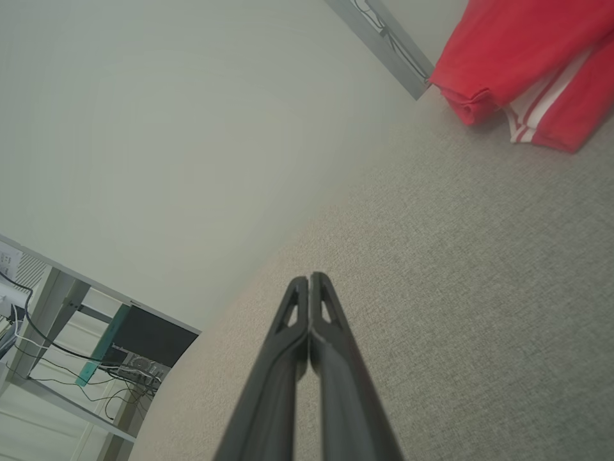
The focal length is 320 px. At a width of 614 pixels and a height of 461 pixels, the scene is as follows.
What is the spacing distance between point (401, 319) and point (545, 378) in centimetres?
9.0

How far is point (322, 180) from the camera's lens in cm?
81.1

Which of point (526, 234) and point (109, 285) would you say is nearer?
point (526, 234)

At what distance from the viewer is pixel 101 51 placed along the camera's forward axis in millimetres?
657

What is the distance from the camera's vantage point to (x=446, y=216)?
0.241 meters

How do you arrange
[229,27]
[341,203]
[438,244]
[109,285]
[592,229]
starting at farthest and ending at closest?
[109,285] > [229,27] > [341,203] > [438,244] > [592,229]

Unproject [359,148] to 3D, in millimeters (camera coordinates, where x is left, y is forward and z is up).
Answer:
(-124, 773, 195)

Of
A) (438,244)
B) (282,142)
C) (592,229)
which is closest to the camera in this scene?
(592,229)

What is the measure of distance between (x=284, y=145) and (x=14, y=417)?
2425mm

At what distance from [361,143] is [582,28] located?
0.578 m

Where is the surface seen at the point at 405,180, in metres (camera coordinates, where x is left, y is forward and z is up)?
(-0.098, 0.320, 0.050)

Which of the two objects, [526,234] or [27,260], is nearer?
[526,234]

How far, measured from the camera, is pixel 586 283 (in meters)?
0.147

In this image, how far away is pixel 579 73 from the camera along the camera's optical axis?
19.4cm

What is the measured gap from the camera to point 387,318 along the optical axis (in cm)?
22.9

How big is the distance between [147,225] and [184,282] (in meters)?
0.208

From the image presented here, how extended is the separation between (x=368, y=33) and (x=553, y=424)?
0.720 meters

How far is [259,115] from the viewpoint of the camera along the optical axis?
73.2 cm

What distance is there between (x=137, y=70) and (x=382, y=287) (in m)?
0.709

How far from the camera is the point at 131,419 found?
1.965 m

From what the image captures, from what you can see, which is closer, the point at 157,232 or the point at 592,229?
the point at 592,229

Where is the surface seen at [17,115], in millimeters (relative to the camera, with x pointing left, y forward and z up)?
(643, 699, 256)

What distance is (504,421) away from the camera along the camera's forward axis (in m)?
0.144
